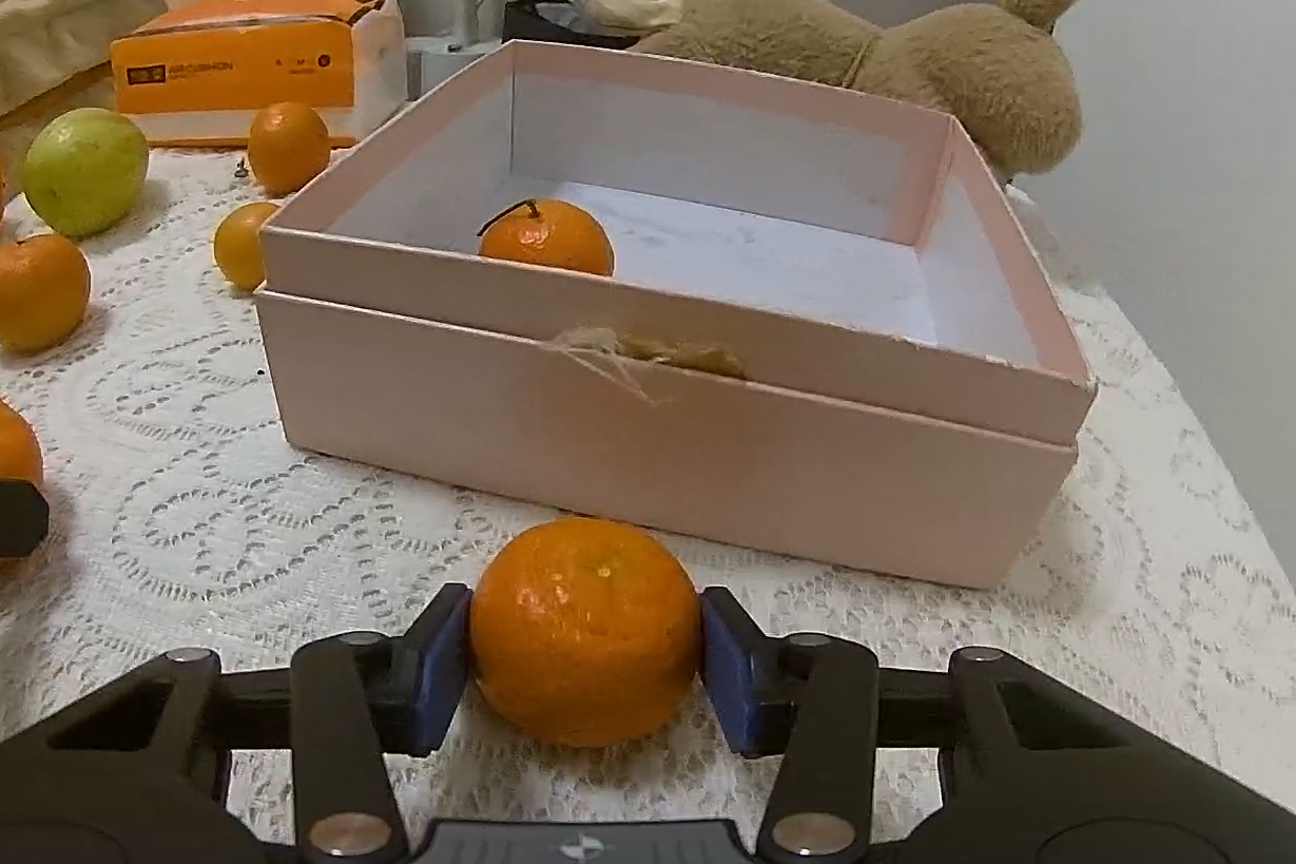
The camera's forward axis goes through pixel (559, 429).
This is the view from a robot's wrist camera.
What are the camera-frame x, y, z coordinates of the plush toy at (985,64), in inches? The axes are x right, y down, z forward.
6.9, -6.0, 11.3
Using the camera axes x right, y down, z forward, what are the x, y, z coordinates of the tangerine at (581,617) in inches?
0.0, 1.2, 4.6
